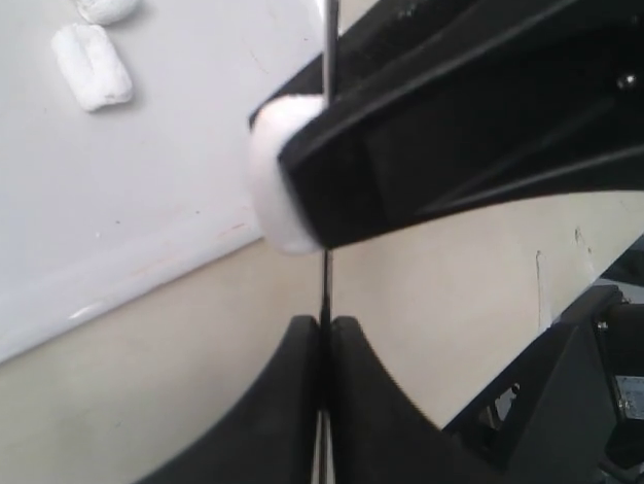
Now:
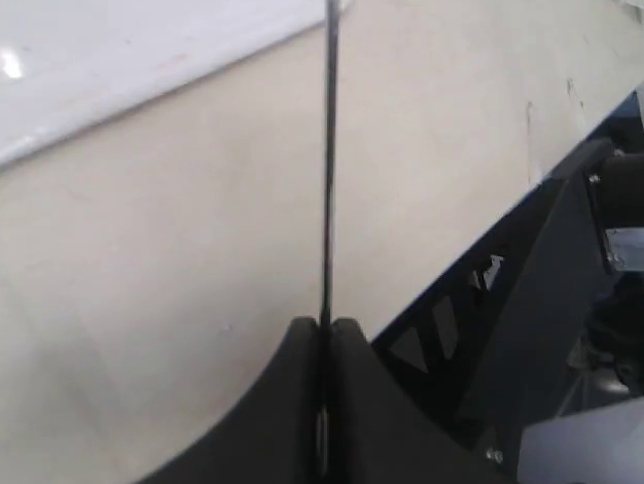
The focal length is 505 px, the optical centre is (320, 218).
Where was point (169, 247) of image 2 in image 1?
[210, 388]
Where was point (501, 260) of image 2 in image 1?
[513, 398]
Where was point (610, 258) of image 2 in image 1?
[621, 406]
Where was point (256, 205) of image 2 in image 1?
hidden
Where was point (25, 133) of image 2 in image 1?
[111, 292]
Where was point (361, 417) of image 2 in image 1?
on the gripper
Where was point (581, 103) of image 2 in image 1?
[589, 250]
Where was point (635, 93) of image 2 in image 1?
[642, 236]
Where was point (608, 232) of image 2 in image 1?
[618, 378]
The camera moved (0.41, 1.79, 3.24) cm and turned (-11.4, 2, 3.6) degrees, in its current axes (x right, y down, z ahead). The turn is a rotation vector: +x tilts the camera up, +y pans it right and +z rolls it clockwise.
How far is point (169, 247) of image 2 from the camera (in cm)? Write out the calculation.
Match in image 1: (210, 388)
Lens distortion: small
Corrected for the turn = (210, 388) rotated by (11.4, -2, -3.6) degrees = (204, 289)
Shift in y = 289 - 247 = 42 px
Pixels from centre = 289 - 218 = 71 px
Depth = (focal length × move down - pixels from centre × move ahead) / shift = (505 × 1.79 - 71 × 3.24) / 42 = (903.95 - 230.04) / 42 = 673.91 / 42 = 16.0 cm
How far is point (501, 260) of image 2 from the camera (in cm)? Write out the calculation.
Match in image 1: (513, 398)
Lens distortion: small
Corrected for the turn = (513, 398) rotated by (11.4, -2, -3.6) degrees = (492, 279)
Shift in y = 279 - 260 = 19 px
Pixels from centre = 279 - 218 = 61 px
Depth = (focal length × move down - pixels from centre × move ahead) / shift = (505 × 1.79 - 61 × 3.24) / 19 = (903.95 - 197.64) / 19 = 706.31 / 19 = 37.2 cm
